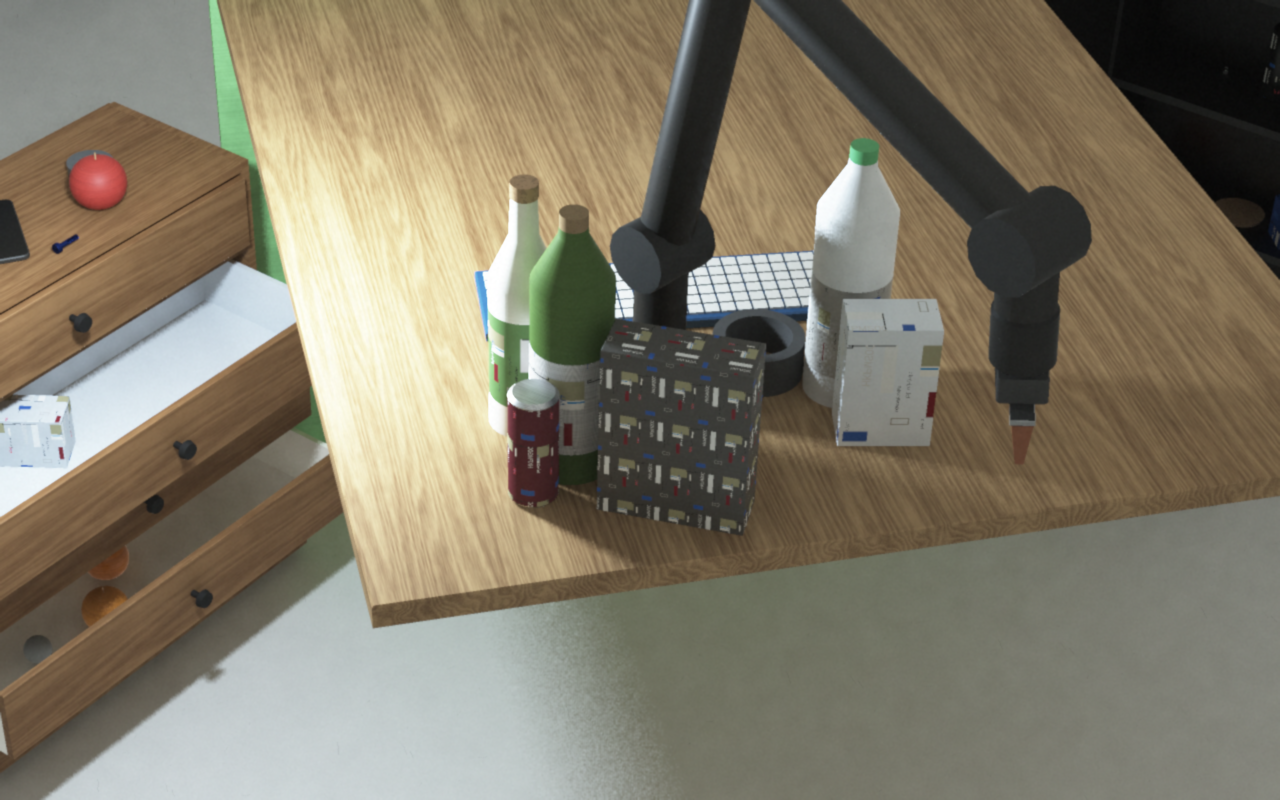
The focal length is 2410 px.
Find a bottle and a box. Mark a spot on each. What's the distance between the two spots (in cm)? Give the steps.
Bottle: at (572, 336), depth ≈ 242.7 cm
Box: at (887, 372), depth ≈ 255.2 cm
Gap across the image ≈ 33.2 cm
Depth gap = 255.2 - 242.7 = 12.5 cm
Total distance = √(gap across the image² + depth gap²) = √(33.2² + 12.5²) = 35.5 cm
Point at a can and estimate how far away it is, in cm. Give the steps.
Location: (533, 443)
Edge pixels: (533, 379), (533, 507)
Size in pixels = 507 - 379 = 128 px
Real size ≈ 13.9 cm
Depth = focal length · real size / size in pixels = 2410 · 13.9 / 128 = 261.7 cm
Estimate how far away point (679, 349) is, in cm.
239.4
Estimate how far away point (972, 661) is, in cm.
367.3
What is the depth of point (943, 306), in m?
2.83
